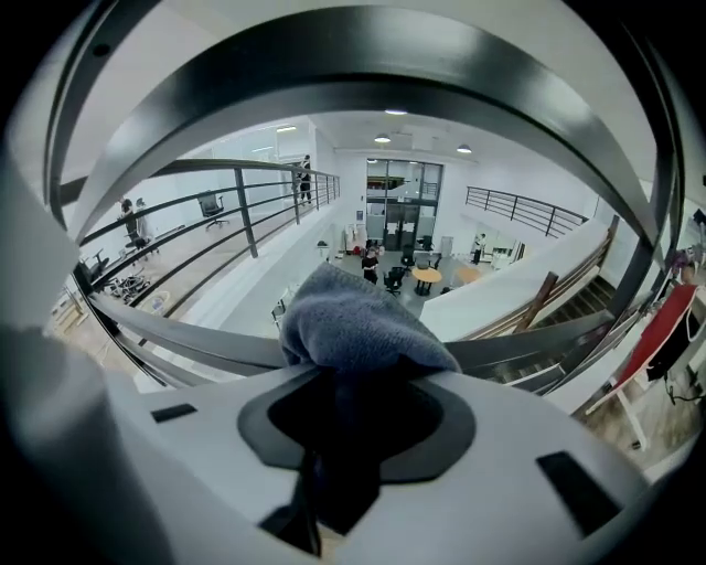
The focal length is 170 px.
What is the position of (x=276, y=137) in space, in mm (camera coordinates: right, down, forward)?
(-2180, -3947, 3650)

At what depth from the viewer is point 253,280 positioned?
1.22 metres

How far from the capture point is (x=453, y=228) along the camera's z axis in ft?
25.84

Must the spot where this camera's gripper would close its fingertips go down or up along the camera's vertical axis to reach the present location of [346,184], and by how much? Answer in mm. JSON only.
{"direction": "up", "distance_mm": 4373}

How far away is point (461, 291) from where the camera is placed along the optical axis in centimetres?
206.7

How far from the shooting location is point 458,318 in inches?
86.75

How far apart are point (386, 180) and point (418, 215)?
2.42m

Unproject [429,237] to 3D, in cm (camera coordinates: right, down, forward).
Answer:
(414.8, -214.2, 852.6)

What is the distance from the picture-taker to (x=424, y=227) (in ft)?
27.28

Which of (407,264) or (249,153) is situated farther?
(407,264)

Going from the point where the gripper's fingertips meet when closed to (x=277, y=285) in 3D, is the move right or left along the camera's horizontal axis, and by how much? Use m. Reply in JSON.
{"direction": "left", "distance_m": 0.749}

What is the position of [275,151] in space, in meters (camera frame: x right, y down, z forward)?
(-2.232, -3.575, 3.847)

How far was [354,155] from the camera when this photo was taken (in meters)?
6.54

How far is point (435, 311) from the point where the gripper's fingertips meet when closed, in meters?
2.47

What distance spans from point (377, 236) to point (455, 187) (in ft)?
15.43

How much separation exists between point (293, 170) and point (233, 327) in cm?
239.9

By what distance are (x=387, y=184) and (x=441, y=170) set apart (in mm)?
2824

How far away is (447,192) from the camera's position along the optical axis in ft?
23.28

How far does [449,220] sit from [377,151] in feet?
15.99

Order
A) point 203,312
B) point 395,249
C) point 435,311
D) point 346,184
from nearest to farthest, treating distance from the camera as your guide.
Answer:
point 203,312, point 435,311, point 346,184, point 395,249

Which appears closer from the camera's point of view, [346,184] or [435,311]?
[435,311]

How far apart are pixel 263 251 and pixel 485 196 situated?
8.28m

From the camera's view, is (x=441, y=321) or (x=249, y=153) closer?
(x=441, y=321)

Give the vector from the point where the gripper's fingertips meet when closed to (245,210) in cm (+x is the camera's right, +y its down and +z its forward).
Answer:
(-100.9, -68.1, 124.3)

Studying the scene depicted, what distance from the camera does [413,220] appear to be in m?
8.17

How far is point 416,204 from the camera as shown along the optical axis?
25.499ft

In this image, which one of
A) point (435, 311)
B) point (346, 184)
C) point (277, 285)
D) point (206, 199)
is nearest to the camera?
point (277, 285)
